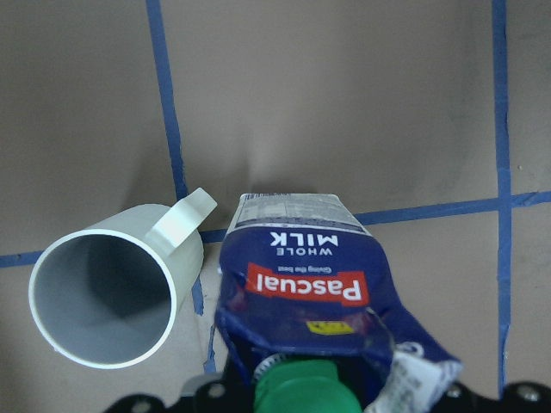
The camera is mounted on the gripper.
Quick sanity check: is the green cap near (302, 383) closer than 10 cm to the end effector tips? Yep.
